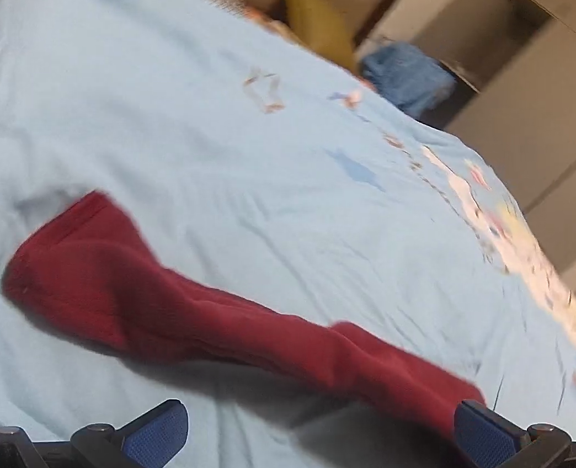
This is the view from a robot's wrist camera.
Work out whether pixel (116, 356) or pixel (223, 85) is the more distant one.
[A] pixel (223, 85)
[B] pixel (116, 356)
A
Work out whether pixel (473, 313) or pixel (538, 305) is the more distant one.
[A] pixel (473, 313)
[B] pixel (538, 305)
B
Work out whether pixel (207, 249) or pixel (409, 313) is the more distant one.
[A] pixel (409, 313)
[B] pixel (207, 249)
A
